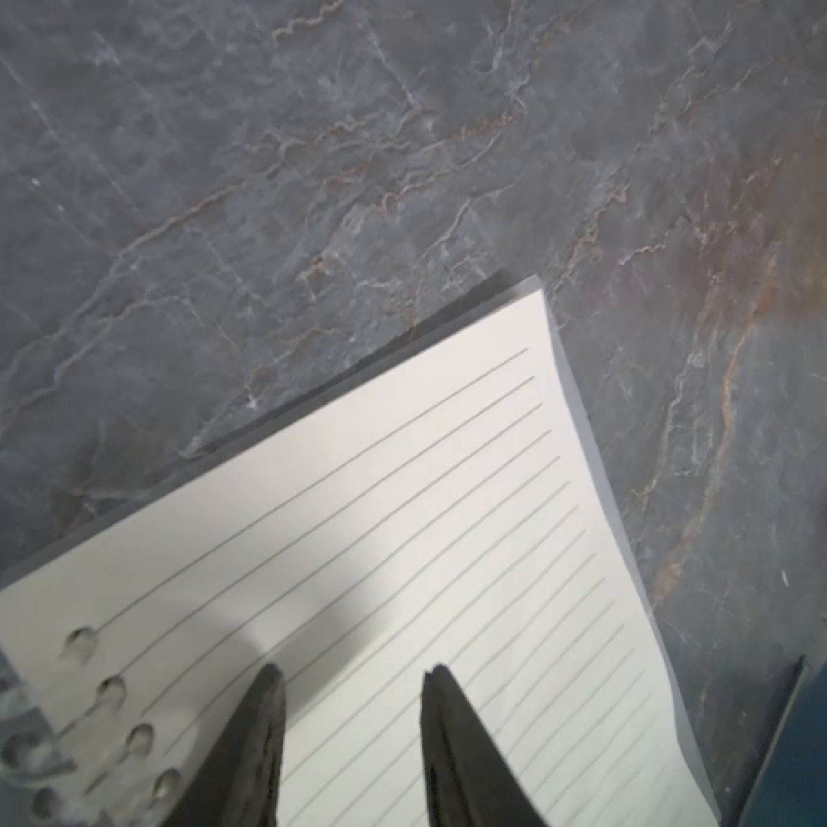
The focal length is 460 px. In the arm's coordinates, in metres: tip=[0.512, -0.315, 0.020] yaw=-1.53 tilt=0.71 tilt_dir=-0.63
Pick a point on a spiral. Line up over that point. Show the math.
Spiral: at (57, 745)
Spot straight below the gripper: (333, 658)
Gap right in the image ≈ -0.053 m
Gap up in the image ≈ -0.005 m
Image right, in the arm's axes = (cos(yaw), sin(yaw)) = (cos(-1.53), sin(-1.53)) = (0.041, -0.999)
Image up, in the arm's axes = (-sin(yaw), cos(yaw)) = (0.999, 0.041)
Move = gap right × image right + gap up × image up = -0.053 × (0.041, -0.999) + (-0.005) × (0.999, 0.041) = (-0.007, 0.053) m
Goal = tip + move = (0.512, -0.315) + (-0.007, 0.053) = (0.505, -0.262) m
Distance to move = √((-0.007)² + 0.053²) = 0.053 m
Lined up before moving (within 0.02 m)? 0.053 ≥ 0.02, so no
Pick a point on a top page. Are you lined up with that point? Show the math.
Top page: at (378, 501)
Spot straight below the gripper: (333, 658)
Gap right in the image ≈ 0.011 m
Gap up in the image ≈ 0.033 m
Image right, in the arm's axes = (cos(yaw), sin(yaw)) = (cos(-1.53), sin(-1.53)) = (0.041, -0.999)
Image up, in the arm's axes = (-sin(yaw), cos(yaw)) = (0.999, 0.041)
Move = gap right × image right + gap up × image up = 0.011 × (0.041, -0.999) + 0.033 × (0.999, 0.041) = (0.033, -0.010) m
Goal = tip + move = (0.512, -0.315) + (0.033, -0.010) = (0.545, -0.325) m
Distance to move = √(0.033² + (-0.010)²) = 0.034 m
Lined up (within 0.02 m)? 0.034 ≥ 0.02, so no
